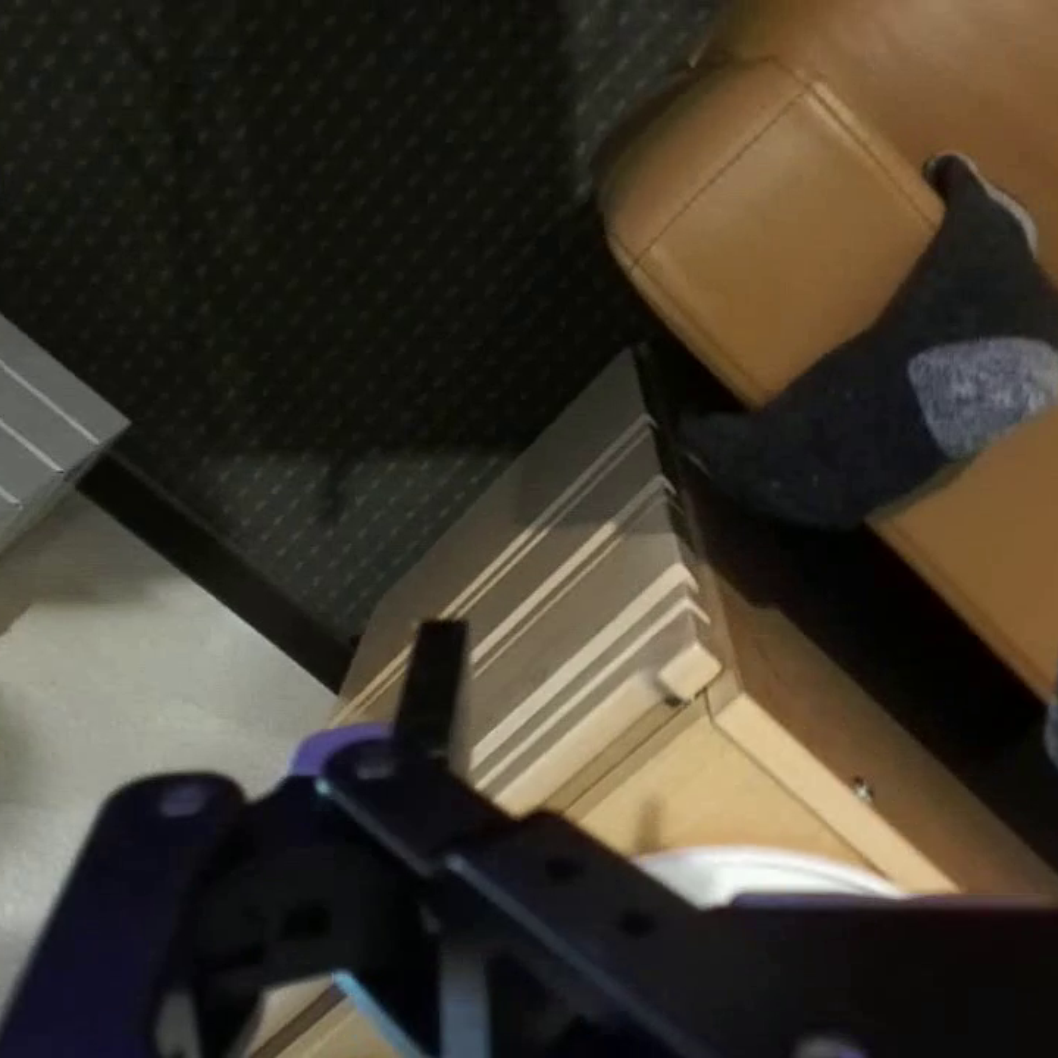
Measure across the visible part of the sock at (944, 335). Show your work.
Actual size ≈ 15.0 cm
Endpoints: (776, 516), (1035, 237)
Size in pixels = √((1035 − 776)² + (516 − 237)²) = 381 px
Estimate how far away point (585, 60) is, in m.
1.076
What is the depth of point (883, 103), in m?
0.628
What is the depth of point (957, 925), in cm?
9.4
